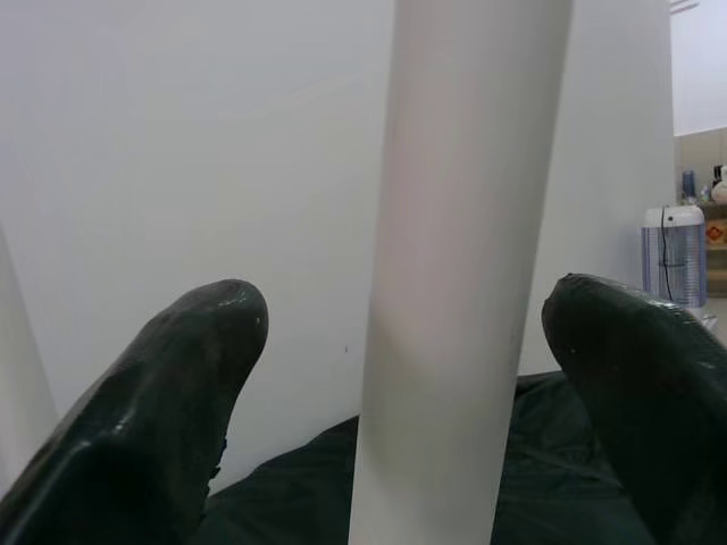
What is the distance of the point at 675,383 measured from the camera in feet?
0.206

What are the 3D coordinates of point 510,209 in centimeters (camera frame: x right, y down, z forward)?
(2.8, -1.2, 9.2)

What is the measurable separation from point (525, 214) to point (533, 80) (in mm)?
25

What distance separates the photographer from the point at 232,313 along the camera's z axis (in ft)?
0.277

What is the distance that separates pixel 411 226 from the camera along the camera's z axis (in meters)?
0.093

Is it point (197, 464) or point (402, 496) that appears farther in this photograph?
point (402, 496)

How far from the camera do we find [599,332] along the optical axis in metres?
0.082

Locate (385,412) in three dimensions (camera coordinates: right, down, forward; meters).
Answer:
(0.004, 0.031, 0.100)

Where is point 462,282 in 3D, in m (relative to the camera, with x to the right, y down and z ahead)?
(0.019, 0.002, 0.093)

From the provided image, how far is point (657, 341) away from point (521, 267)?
1.26 inches

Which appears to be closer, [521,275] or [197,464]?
[197,464]

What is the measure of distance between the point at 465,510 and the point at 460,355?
0.111 ft

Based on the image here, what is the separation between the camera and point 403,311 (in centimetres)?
9.6

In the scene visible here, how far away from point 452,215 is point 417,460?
0.052 metres

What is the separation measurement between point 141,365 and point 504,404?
0.074 metres

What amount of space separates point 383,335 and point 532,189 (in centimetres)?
4.3

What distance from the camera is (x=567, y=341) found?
8.9cm

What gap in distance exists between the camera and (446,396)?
9.6 centimetres

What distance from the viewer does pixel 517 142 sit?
88 millimetres

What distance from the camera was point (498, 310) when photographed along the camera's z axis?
0.096 m
